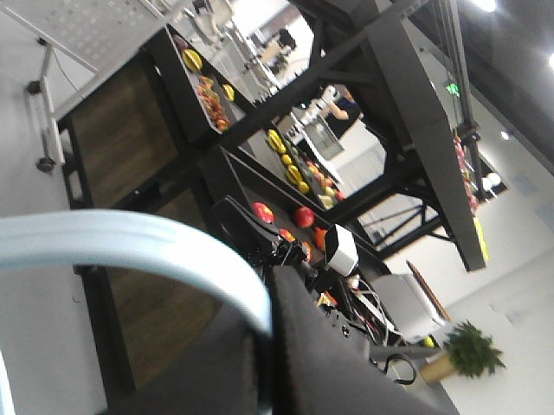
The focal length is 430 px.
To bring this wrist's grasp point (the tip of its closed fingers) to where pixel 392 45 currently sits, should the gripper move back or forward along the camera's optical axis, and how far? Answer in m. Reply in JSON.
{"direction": "forward", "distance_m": 1.080}

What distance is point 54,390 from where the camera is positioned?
4.109 feet

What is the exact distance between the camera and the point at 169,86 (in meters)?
1.67

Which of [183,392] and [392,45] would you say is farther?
[392,45]

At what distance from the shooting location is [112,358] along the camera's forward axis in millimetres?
1453

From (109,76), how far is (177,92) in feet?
1.64

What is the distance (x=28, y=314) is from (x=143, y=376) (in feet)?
1.32

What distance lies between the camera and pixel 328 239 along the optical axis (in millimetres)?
473

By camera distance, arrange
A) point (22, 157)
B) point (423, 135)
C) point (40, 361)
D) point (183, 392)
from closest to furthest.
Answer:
point (183, 392) < point (423, 135) < point (40, 361) < point (22, 157)

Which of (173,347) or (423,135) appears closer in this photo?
(423,135)

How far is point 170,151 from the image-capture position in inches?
64.10

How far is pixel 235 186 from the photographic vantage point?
135.5 cm

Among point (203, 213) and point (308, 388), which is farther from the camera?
point (203, 213)

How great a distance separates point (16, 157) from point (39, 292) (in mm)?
619

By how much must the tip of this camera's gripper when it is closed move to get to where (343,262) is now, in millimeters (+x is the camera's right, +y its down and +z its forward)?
(79, 44, 317)

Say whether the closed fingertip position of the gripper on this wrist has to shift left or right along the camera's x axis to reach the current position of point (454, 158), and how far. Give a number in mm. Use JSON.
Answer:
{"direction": "right", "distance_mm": 574}

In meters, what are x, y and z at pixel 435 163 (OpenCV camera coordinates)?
(0.524, -0.083, 1.327)

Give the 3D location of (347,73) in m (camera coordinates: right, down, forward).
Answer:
(0.254, -0.363, 1.332)

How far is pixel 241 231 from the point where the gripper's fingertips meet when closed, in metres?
0.34

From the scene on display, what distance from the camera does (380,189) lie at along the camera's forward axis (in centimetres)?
234.3

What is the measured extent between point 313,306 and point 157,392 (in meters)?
0.04

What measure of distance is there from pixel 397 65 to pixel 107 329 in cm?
127.8

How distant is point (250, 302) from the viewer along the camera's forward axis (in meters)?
0.10

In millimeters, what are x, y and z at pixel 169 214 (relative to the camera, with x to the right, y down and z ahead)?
(-339, 86, 1506)

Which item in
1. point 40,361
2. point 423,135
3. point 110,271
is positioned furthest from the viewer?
point 110,271

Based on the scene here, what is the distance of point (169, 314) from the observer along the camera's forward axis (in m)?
1.38

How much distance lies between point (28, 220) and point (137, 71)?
192.4 cm
